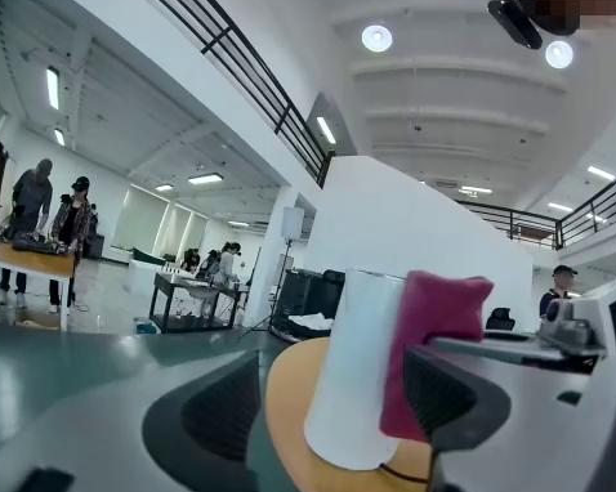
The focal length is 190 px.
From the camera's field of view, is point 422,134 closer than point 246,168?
No

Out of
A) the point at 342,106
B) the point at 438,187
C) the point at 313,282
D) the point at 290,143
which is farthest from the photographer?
the point at 438,187

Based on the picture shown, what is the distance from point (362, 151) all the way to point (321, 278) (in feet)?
17.12

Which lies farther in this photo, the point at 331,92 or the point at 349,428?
the point at 331,92

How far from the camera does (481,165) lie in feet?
16.94

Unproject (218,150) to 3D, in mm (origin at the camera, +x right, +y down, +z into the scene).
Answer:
(-1517, -1600, 3007)

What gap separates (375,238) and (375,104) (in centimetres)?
473.0

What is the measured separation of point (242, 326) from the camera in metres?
2.78

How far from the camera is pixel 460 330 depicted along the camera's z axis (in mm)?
116

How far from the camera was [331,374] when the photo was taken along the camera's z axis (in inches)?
8.13

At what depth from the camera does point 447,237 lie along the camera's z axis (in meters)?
2.70

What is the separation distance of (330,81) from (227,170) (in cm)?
299.0

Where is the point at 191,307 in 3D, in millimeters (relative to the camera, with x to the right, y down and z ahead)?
(-1555, 785, 2354)

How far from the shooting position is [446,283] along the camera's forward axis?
5.06 inches

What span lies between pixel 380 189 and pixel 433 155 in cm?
462.2

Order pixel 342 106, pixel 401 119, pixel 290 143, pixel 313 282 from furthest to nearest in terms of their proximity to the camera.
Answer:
pixel 401 119, pixel 342 106, pixel 290 143, pixel 313 282

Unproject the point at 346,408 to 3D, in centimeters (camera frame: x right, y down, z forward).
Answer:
(3.9, 18.8, 17.9)

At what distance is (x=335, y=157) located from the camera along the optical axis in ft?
13.66

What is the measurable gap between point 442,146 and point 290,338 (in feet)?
23.85

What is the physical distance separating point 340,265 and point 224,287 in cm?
194.0

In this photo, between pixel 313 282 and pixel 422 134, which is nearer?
pixel 313 282

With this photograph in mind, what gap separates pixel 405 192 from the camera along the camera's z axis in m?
3.22

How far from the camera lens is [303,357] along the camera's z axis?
510mm
